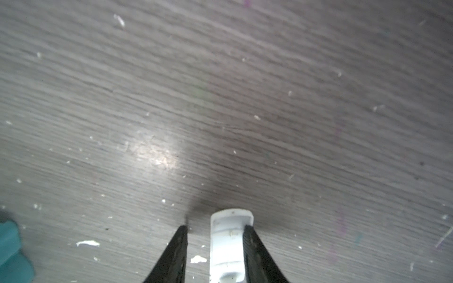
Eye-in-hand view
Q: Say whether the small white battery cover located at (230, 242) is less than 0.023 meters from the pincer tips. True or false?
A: True
